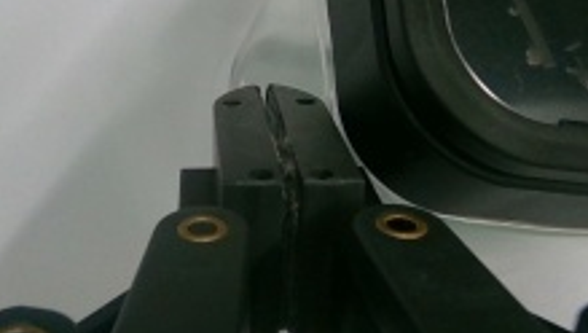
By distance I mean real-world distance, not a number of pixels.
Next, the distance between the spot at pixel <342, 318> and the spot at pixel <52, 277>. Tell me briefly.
Best guess: 7.9 centimetres.
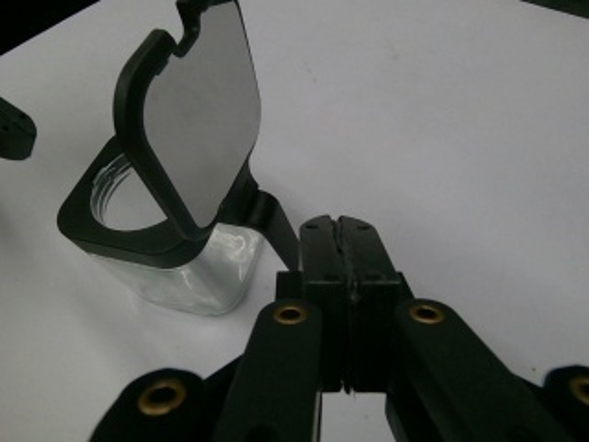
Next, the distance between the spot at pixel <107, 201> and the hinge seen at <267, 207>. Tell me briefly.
Best guess: 8.3 centimetres.
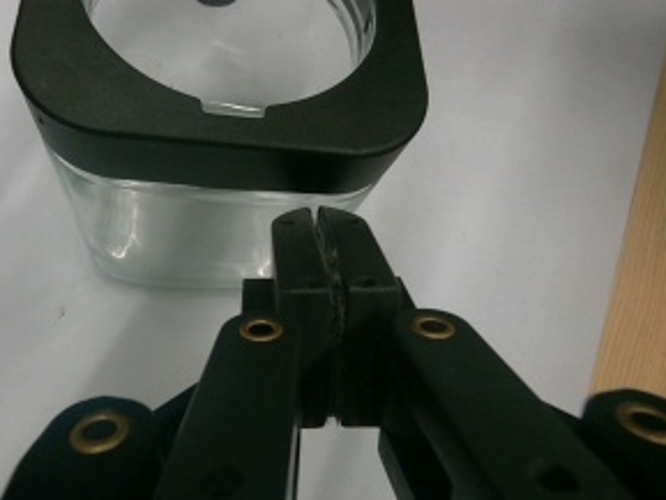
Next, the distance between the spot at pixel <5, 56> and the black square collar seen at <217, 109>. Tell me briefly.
Best guess: 13.2 centimetres.
